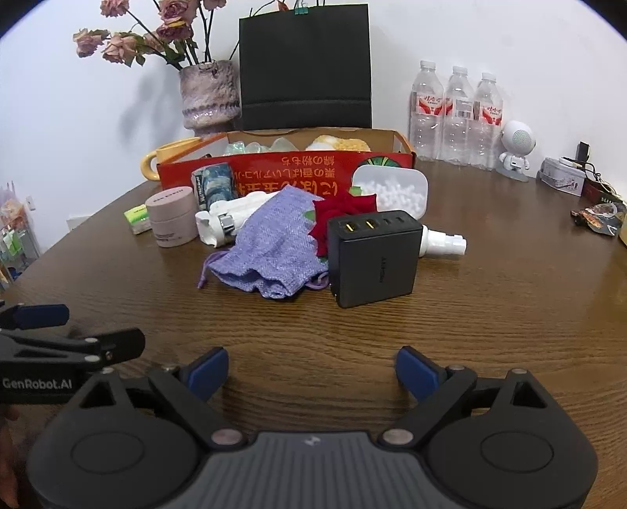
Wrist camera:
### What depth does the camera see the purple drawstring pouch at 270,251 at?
22.2 cm

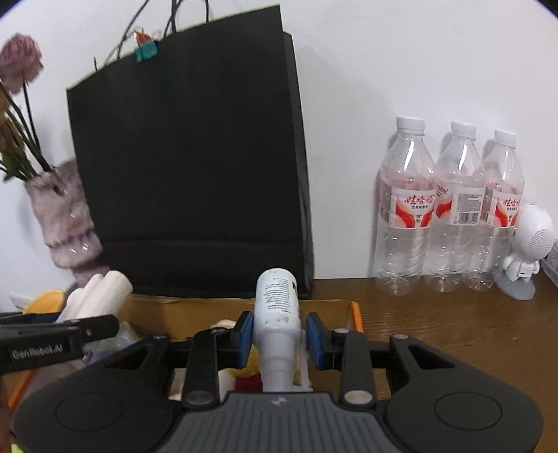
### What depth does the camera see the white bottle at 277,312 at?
12.9 cm

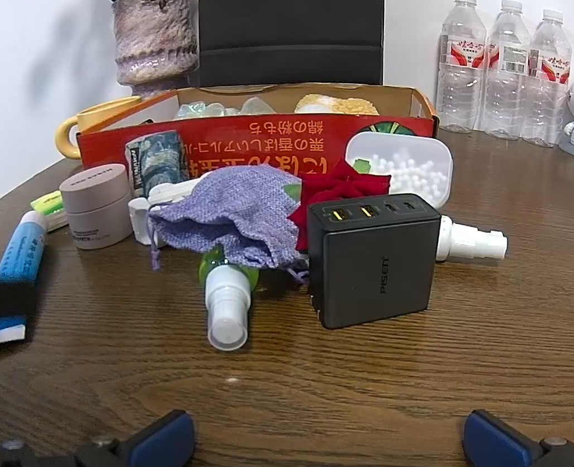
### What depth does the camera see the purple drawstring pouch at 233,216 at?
20.7 cm

